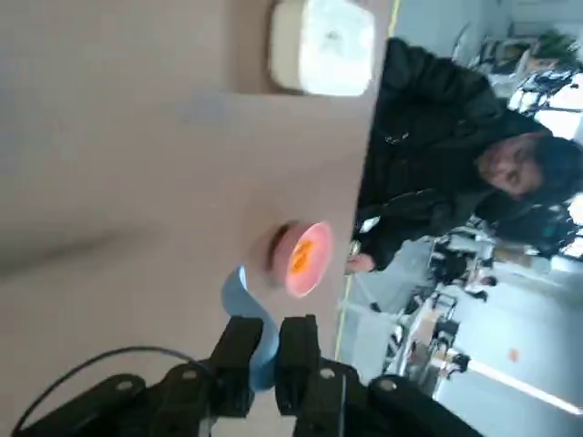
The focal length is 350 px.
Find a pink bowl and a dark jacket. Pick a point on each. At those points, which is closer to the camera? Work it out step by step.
Pink bowl: at (304, 263), depth ≈ 66.0 cm
Dark jacket: at (438, 106), depth ≈ 110.5 cm
Comparison: 66.0 < 110.5
Closer: pink bowl
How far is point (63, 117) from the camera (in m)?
0.286
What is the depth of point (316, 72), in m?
0.453
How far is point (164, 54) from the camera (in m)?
0.344
